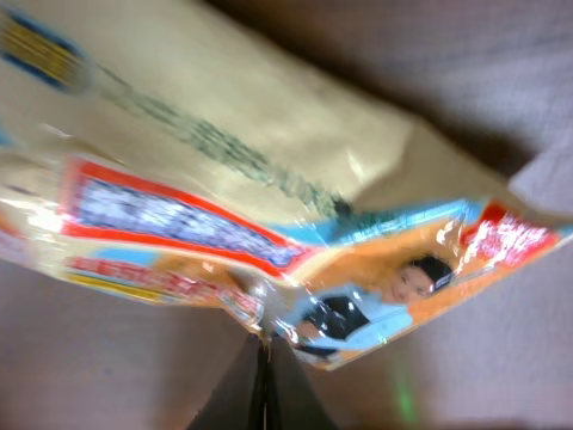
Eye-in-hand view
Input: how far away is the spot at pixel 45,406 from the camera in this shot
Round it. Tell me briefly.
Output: Maybe 29 cm.
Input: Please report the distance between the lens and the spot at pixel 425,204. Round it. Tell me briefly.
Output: 12 cm.
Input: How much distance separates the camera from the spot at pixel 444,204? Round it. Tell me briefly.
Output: 12 cm, roughly.
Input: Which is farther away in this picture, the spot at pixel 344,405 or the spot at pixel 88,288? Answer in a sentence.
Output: It would be the spot at pixel 344,405.
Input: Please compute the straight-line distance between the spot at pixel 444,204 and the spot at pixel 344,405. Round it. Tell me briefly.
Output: Around 22 cm, point to point.
